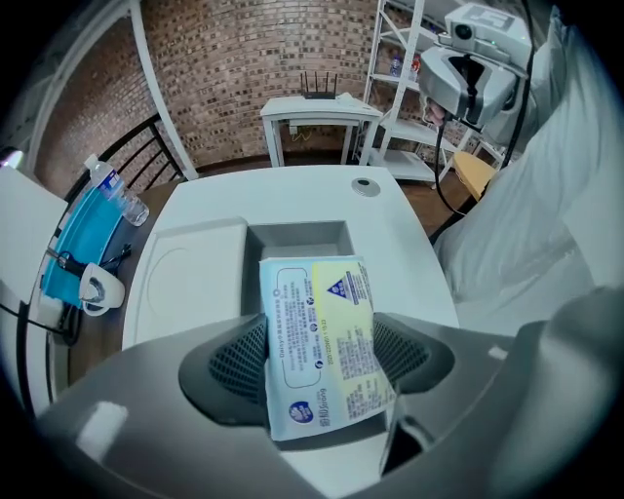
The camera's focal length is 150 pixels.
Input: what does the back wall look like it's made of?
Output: brick, or a brick-look covering
Input: depth from camera for the spot at [334, 312]
Reply in plain English.
Output: Somewhere near 9.0 centimeters.
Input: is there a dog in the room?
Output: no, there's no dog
Input: Any idea how far the spot at [296, 325] is from the spot at [326, 339]? Reply in plain English.
Output: ~2.2 centimeters
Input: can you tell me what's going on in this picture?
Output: a gripper is holding a printed packet above a white table, in a room with a patterned wall and some shelves.
Input: How far away from the viewer does the tissue pack seen at [323, 341] sit? Reply in plain English.
Output: It's about 8.6 centimeters away.
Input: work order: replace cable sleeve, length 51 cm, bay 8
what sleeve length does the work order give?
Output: 51 cm
Input: What's the camera depth reading for the spot at [341, 359]? Reply in plain English.
Output: I'd say 7.3 centimeters.
